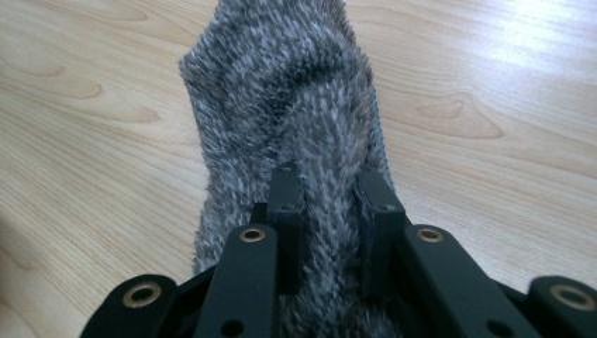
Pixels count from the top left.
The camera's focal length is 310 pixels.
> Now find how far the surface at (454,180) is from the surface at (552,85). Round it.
3 in
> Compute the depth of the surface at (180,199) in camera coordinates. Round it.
6 in
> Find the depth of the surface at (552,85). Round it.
6 in
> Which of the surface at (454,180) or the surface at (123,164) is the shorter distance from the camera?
the surface at (454,180)
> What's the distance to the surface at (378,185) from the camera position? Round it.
3 in
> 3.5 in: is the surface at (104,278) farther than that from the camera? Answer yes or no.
yes
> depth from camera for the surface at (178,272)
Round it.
5 in
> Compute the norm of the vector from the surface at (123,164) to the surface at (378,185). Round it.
5 in
